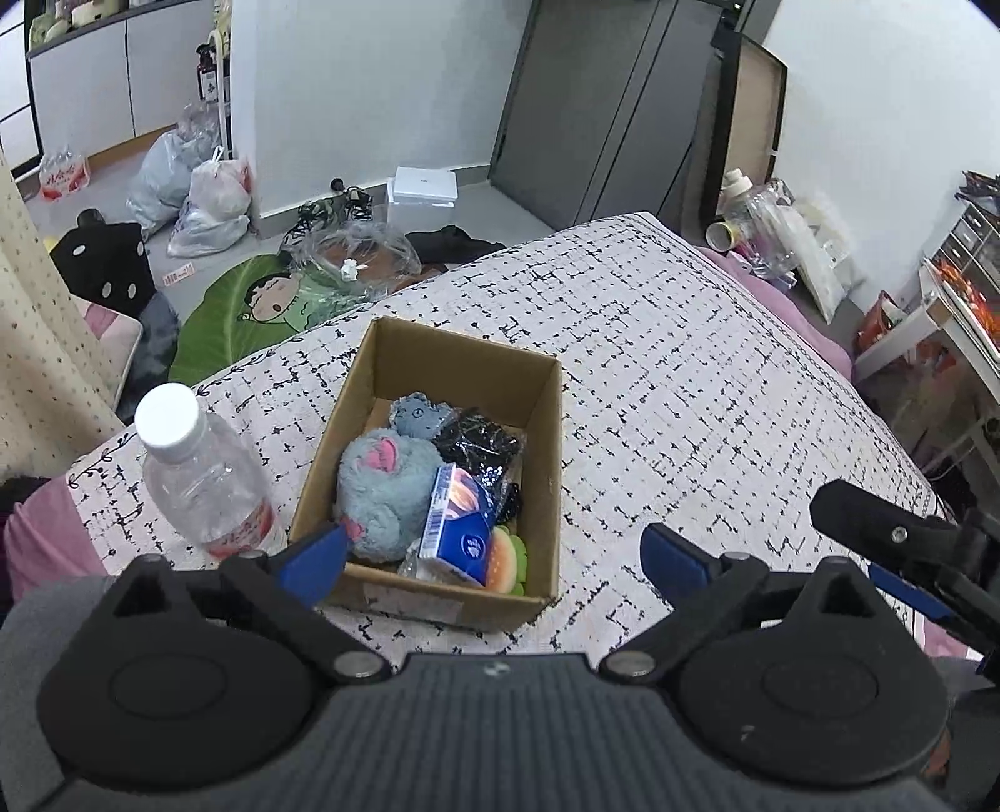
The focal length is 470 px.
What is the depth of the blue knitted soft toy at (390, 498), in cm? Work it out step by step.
Real size ~ 6.1 cm
Edge pixels: (338, 483), (427, 509)
Apparent size = sqrt((427 - 338)**2 + (509 - 483)**2) = 93 px
Depth = focal length * real size / apparent size = 470 * 6.1 / 93 = 30.8 cm
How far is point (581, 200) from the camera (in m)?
1.41
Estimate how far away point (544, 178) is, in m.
1.48
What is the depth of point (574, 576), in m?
0.35
